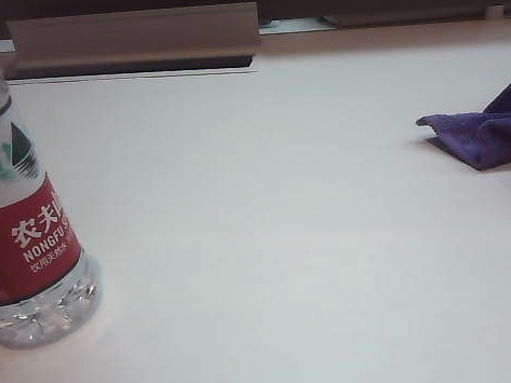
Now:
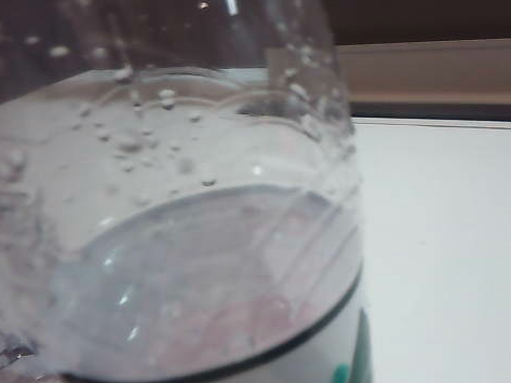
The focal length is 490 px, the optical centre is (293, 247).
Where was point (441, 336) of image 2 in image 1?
[143, 198]
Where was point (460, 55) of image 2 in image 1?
[173, 20]
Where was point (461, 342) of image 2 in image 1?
[155, 198]
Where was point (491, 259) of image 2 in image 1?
[181, 154]
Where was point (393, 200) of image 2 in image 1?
[122, 129]
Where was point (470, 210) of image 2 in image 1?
[173, 129]
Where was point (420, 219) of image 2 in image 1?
[139, 139]
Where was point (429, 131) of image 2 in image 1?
[154, 80]
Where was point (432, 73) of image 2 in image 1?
[156, 36]
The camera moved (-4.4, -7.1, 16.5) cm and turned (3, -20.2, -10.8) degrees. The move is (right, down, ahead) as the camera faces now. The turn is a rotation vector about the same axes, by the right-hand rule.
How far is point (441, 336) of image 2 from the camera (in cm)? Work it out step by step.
Match in image 1: (143, 198)
Lens distortion: small
Corrected for the turn = (143, 198) rotated by (-3, 20.2, 10.8) degrees = (328, 215)
Parallax in y = 215 - 336 = -121 px
Pixels from centre = 215 - 247 = -32 px
Depth = (focal length · move down - pixels from centre · move ahead) / parallax = (490 · (-7.1) - (-32) · 16.5) / (-121) = (-3479 - (-528)) / (-121) = -2951 / (-121) = 24.4 cm
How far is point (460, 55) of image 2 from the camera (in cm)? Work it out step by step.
Match in image 1: (173, 20)
Lens distortion: small
Corrected for the turn = (173, 20) rotated by (-3, 20.2, 10.8) degrees = (389, 50)
Parallax in x = 389 - 460 = -71 px
Pixels from centre = 389 - 293 = 96 px
Depth = (focal length · move right - pixels from centre · move ahead) / parallax = (490 · (-4.4) - 96 · 16.5) / (-71) = (-2156 - 1584) / (-71) = -3740 / (-71) = 52.7 cm
